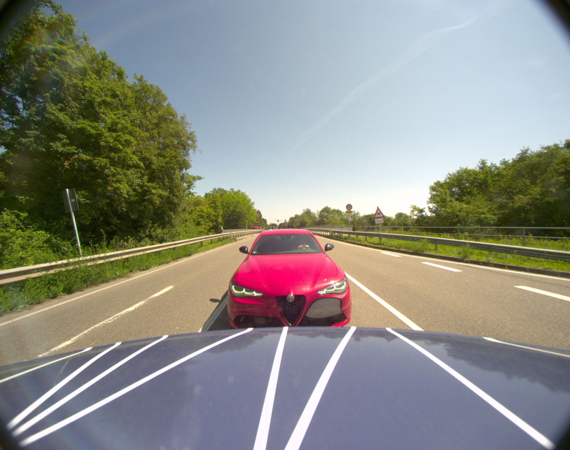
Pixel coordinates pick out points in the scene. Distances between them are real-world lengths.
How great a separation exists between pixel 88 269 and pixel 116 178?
4.87 metres

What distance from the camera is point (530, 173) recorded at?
18.8 meters

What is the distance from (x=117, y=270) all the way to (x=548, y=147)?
34041mm

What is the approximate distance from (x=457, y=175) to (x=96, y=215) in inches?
1614

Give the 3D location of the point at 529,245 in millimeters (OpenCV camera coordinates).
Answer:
(14181, 1081, 11643)

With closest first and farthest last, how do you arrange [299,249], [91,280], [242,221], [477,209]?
[299,249], [91,280], [477,209], [242,221]

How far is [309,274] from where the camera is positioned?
310 centimetres

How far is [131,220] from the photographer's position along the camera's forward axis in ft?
37.2

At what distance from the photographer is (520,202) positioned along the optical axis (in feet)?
53.1

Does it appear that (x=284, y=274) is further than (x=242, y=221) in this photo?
No

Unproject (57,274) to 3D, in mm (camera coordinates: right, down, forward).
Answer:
(-5834, 1195, 5097)

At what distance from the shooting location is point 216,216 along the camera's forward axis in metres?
58.2

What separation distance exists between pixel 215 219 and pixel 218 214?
102 inches

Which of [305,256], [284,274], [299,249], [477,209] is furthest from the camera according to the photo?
[477,209]

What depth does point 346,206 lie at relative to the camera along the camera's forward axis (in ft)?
60.4

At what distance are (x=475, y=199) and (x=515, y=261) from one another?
22.0 meters

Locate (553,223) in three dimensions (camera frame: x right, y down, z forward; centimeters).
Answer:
(2245, -33, 1679)

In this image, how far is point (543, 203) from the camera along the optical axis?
15.0 metres

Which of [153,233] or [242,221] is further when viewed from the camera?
[242,221]

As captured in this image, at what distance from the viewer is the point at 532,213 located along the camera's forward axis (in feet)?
51.7

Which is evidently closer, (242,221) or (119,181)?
(119,181)

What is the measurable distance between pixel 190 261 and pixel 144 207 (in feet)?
19.4

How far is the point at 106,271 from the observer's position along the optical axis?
19.7 ft
